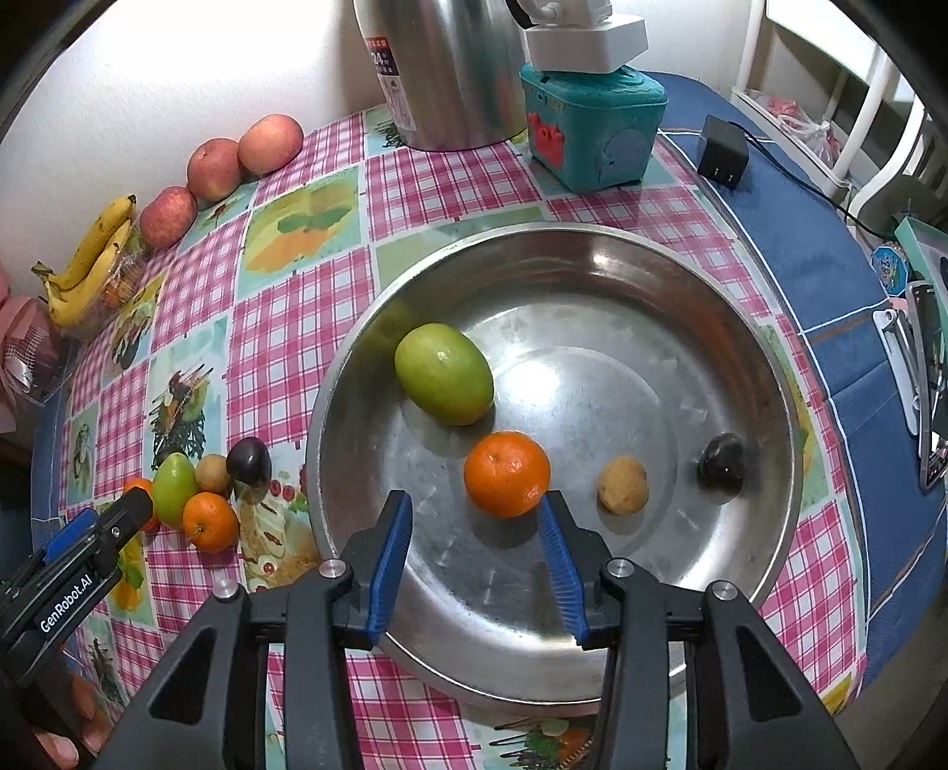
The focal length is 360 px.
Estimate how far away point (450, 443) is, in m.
0.182
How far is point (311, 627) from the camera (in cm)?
5.5
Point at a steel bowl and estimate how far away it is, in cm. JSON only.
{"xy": [614, 349], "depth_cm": 18.3}
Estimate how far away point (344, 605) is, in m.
0.066
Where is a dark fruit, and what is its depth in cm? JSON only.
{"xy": [248, 458], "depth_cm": 17.4}
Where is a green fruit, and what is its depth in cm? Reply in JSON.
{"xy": [442, 370], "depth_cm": 15.5}
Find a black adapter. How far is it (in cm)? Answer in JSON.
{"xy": [722, 146], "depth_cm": 17.6}
